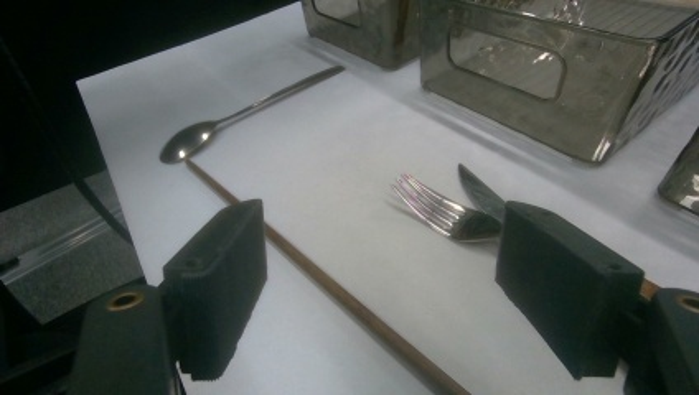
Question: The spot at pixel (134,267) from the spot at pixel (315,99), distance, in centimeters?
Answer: about 100.9 cm

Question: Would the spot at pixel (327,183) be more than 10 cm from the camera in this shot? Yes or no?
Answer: yes

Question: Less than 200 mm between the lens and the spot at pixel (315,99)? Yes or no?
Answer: no

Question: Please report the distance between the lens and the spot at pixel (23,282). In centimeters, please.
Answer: about 108.0 cm

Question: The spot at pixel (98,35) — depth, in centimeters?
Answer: about 92.6 cm

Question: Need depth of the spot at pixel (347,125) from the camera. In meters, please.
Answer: about 0.280 m

